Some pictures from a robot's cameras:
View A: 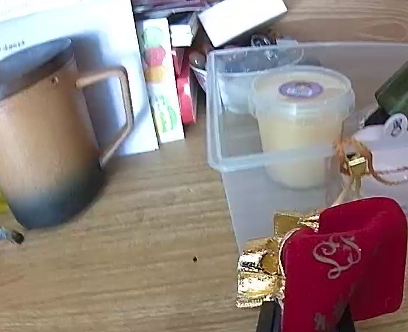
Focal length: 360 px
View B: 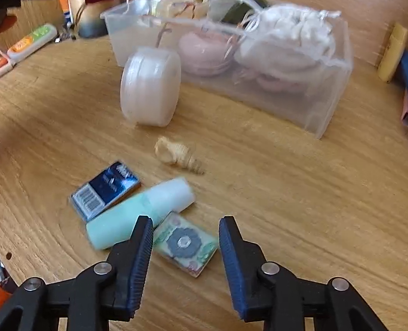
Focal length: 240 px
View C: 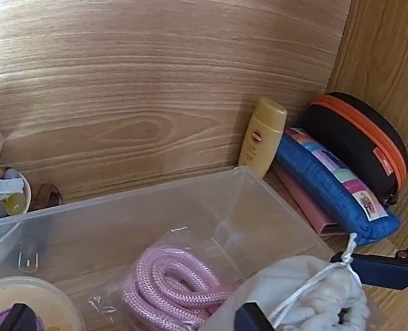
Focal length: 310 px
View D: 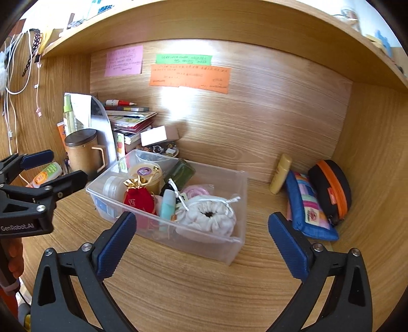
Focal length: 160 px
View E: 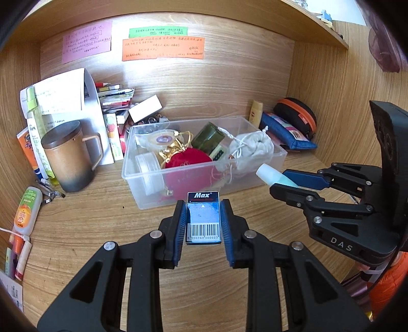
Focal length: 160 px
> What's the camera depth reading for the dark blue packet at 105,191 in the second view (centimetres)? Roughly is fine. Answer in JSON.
{"result_cm": 15}
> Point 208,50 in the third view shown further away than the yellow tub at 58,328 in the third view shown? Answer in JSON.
{"result": true}
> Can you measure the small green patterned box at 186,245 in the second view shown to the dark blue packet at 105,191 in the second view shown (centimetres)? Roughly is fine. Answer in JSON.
{"result_cm": 7}
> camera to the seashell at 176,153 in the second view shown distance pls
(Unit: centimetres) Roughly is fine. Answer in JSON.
{"result_cm": 17}
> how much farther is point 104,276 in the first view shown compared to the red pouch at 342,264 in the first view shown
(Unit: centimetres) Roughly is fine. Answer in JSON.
{"result_cm": 11}
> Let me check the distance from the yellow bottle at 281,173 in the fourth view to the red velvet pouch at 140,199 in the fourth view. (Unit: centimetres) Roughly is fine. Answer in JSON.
{"result_cm": 31}
